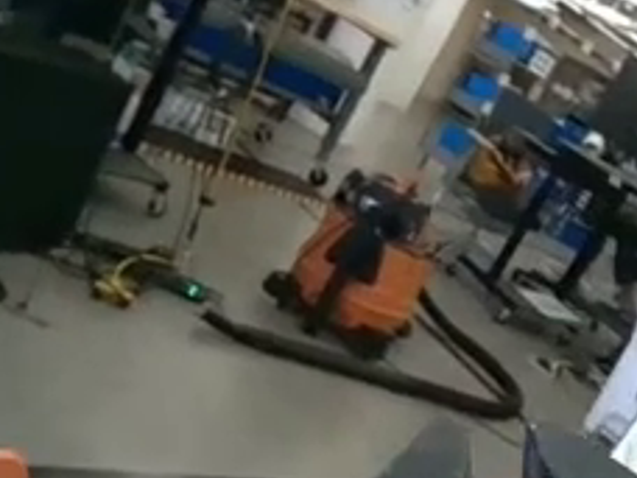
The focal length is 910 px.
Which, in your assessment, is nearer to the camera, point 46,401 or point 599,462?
point 599,462

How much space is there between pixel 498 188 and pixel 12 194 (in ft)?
9.86

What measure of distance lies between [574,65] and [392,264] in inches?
112.59

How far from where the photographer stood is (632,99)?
4.43 metres

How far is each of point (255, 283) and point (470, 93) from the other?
262.7 centimetres

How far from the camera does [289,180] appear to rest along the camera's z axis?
4.71 m

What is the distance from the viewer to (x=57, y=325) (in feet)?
8.33

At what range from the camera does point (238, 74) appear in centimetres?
428.6

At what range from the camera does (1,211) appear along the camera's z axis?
2.71m

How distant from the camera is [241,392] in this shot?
2653 millimetres

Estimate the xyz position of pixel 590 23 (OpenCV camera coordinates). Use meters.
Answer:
(1.687, -1.326, 5.529)

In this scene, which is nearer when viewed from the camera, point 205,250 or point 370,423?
point 370,423

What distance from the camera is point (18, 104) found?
259.3 centimetres

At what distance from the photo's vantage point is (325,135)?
4991 millimetres

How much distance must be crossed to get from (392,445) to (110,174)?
165.6 centimetres

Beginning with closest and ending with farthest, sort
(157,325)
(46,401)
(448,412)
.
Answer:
(46,401) < (157,325) < (448,412)

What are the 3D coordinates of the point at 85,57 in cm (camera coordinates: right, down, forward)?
(-68.7, -53.9, 284.1)

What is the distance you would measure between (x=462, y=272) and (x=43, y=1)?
2.70 m

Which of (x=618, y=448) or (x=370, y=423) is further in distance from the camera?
(x=370, y=423)

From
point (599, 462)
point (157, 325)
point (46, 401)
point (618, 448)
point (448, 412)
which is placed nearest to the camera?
point (599, 462)

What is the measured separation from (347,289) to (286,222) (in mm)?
1206

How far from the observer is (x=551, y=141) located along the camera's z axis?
4.63m

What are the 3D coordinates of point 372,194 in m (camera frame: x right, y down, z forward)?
(0.204, -0.157, 3.269)
